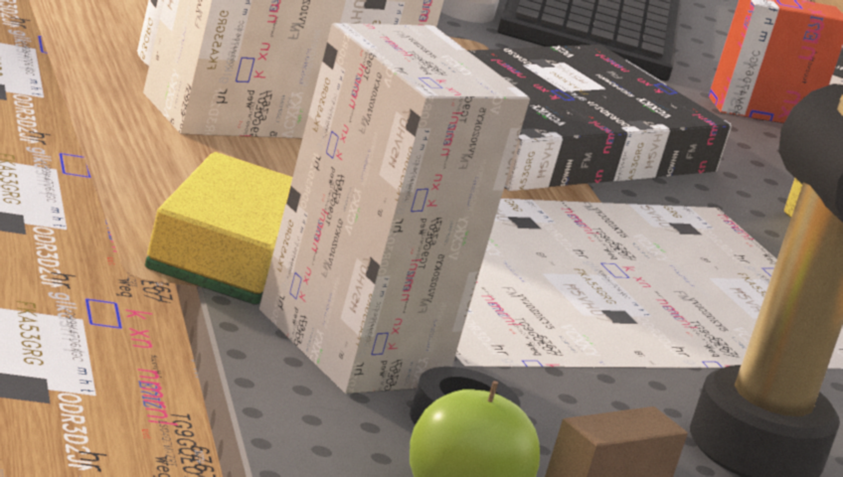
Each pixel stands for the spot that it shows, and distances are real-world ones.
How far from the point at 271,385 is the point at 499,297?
8.25 inches

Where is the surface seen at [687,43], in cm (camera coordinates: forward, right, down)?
(201.4, 20.3, -14.9)

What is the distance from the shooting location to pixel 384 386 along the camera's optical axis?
134.4 centimetres

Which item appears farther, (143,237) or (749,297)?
(749,297)

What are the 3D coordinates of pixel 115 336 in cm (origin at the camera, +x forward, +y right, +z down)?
(282.5, -32.8, 10.5)

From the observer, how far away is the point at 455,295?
134.1 centimetres

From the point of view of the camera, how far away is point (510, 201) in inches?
64.00

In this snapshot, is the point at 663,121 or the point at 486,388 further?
the point at 663,121

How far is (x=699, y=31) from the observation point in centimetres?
204.9

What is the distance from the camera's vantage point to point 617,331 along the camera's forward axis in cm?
148.8

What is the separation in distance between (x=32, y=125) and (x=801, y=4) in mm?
1604

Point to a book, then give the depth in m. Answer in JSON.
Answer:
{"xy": [601, 119], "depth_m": 1.699}

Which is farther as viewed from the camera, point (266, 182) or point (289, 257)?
point (266, 182)

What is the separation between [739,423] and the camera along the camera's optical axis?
1.35 metres

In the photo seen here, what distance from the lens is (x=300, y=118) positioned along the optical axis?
1.62 metres

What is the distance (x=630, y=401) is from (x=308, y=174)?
21.6 cm

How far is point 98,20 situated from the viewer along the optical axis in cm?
173.3

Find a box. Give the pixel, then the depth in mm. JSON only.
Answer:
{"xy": [776, 57], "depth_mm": 1871}

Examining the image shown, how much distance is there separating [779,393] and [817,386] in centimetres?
2.2
